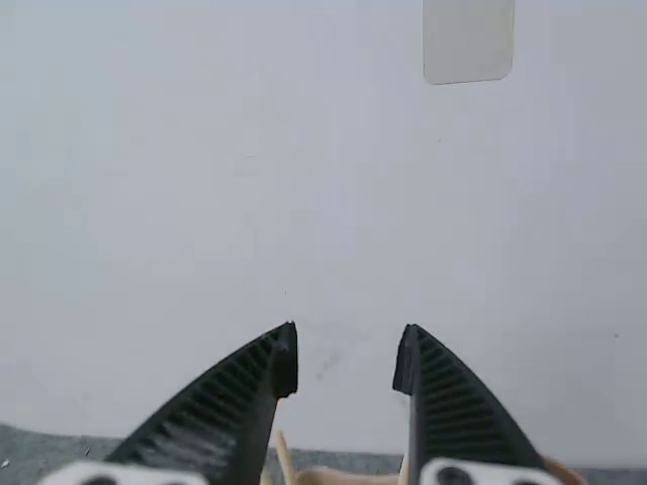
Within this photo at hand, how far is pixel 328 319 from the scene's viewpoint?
0.412 metres

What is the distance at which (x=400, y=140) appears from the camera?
33.7cm

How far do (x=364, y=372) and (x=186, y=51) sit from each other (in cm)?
31.1

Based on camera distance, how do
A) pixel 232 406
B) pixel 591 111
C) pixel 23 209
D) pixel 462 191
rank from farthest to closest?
pixel 23 209, pixel 462 191, pixel 591 111, pixel 232 406

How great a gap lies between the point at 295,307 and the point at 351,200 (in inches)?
4.56

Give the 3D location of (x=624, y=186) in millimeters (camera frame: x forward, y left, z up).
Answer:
(315, -200, 39)

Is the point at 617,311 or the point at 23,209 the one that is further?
the point at 23,209

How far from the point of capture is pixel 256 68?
0.335 metres

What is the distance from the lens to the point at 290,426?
488 mm

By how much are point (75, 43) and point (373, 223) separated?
0.269m

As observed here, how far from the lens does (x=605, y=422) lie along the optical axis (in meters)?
0.391

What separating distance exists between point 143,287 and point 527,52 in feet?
1.245

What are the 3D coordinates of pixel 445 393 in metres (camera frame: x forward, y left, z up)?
(0.095, -0.023, -0.031)

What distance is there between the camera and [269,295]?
414 mm

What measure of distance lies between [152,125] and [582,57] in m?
0.315

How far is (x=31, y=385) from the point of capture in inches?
21.74

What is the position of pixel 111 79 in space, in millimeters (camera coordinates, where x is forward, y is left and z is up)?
(357, 172, 127)

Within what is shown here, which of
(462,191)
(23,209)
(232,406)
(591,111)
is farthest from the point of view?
(23,209)

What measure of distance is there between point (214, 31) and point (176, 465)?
1.052ft

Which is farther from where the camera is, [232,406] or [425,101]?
[425,101]

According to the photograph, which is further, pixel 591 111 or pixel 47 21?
pixel 47 21

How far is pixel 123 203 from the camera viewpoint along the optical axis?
406 millimetres

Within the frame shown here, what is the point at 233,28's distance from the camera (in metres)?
0.326
